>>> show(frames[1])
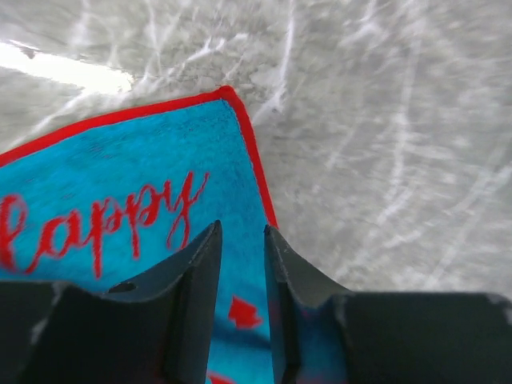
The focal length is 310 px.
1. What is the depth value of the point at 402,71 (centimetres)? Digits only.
24.4
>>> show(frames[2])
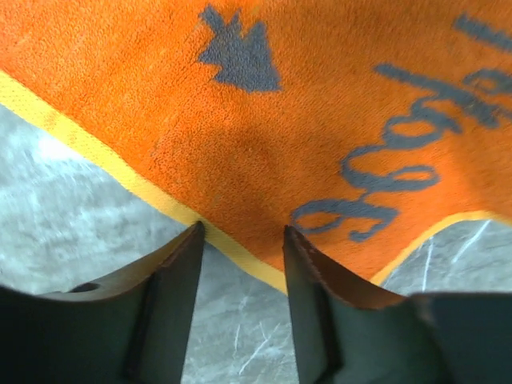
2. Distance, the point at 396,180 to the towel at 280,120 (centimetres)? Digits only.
6.6
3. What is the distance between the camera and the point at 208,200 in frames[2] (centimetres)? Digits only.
14.1
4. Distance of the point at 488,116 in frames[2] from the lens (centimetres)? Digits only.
13.7
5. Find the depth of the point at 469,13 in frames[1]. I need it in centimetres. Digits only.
24.9
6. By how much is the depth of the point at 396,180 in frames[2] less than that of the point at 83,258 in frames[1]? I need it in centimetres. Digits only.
5.2
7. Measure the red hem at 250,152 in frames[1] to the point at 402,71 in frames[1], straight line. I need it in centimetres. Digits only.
13.9
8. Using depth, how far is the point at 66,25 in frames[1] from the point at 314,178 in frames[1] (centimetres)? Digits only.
18.5
